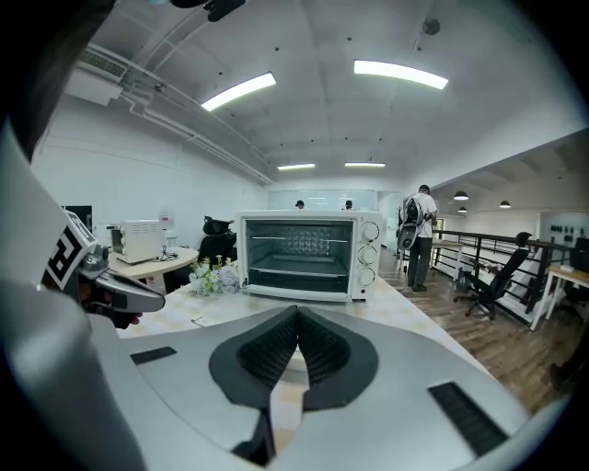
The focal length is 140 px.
**Estimate the extra distance from the camera to point [349, 135] compared with point [252, 304]. No need to be exact.**
339 cm

**What distance separates point [329, 276] from the camera? No need to be exact.**
40 cm

**How far from point [349, 135] is point [329, 276]? No need to be exact.**
503 cm

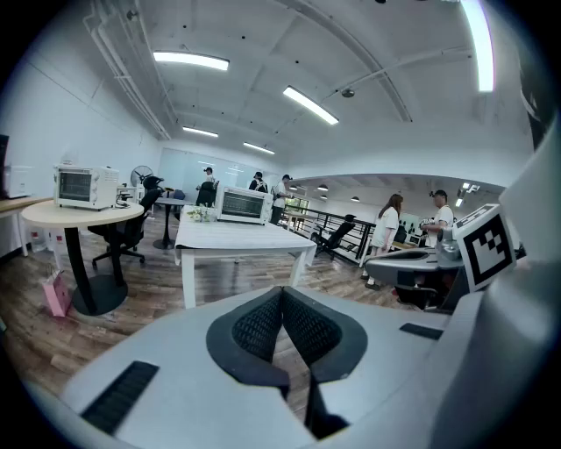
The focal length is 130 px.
**Estimate the extra distance from the camera to point [329, 261] compared with point [262, 231]. No need to be exact.**
189 cm

**What distance separates point [387, 212] from the camera? No need to be exact.**
191 cm

**How far from point [188, 224] is point [208, 141]? No need to be exact.**
572 cm

